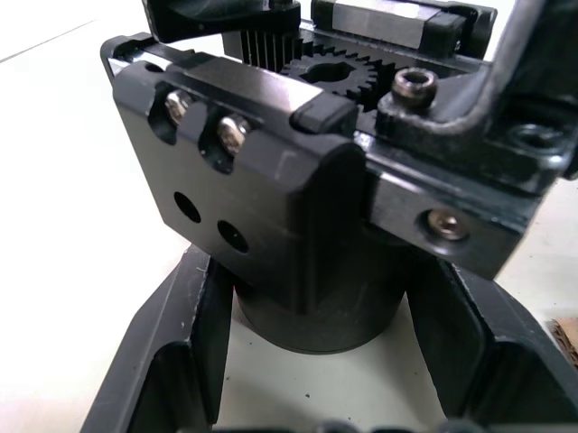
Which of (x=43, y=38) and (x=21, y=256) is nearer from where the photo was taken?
(x=21, y=256)

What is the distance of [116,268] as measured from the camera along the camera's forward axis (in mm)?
106

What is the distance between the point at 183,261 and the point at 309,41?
4.9cm

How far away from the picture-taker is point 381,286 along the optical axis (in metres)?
0.067

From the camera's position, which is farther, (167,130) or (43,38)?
(43,38)

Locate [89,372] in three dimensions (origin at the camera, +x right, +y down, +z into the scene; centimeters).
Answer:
(-4.9, 3.9, 8.6)

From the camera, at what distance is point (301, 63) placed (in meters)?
0.062

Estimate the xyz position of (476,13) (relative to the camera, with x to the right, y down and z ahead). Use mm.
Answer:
(32, -35, 61)

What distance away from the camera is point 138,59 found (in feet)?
0.201

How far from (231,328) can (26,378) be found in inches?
1.99

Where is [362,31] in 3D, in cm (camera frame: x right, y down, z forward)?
(1.3, -3.4, 6.5)

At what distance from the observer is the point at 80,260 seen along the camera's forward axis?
0.108 metres

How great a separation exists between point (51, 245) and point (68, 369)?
44mm

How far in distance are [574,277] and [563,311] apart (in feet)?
0.045

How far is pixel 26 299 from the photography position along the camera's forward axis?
0.100m

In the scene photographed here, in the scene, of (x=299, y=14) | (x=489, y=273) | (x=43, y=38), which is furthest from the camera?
(x=43, y=38)

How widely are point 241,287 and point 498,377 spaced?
1.93 inches

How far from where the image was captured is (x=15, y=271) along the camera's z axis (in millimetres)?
106

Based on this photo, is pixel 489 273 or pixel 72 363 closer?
pixel 489 273

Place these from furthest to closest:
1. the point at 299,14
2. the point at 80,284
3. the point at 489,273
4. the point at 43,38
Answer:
1. the point at 43,38
2. the point at 80,284
3. the point at 299,14
4. the point at 489,273

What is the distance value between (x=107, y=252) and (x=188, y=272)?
5.6 centimetres

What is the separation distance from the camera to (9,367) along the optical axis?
87 mm

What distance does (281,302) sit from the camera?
5.5 centimetres
